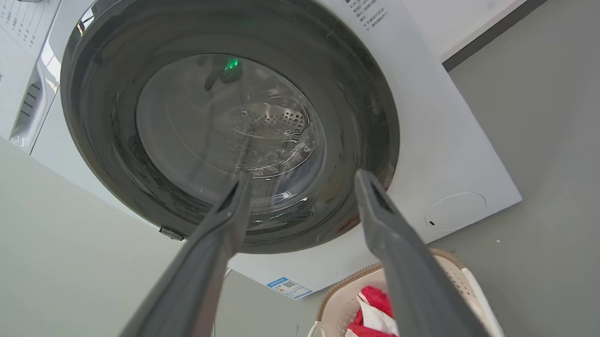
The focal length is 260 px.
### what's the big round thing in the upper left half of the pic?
It's the round door of a front-load washer or dryer.

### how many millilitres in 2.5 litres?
2.5 litres is 2500 millilitres.

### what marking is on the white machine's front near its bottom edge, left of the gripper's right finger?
a blue and white label

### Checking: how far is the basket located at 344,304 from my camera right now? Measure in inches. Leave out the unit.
22.1

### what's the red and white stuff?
fabric, looks like laundry

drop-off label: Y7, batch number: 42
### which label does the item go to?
It goes to Y7.

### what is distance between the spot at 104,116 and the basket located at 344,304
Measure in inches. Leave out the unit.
22.2

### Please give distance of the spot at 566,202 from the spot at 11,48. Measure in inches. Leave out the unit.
37.9

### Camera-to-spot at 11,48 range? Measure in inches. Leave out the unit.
14.7

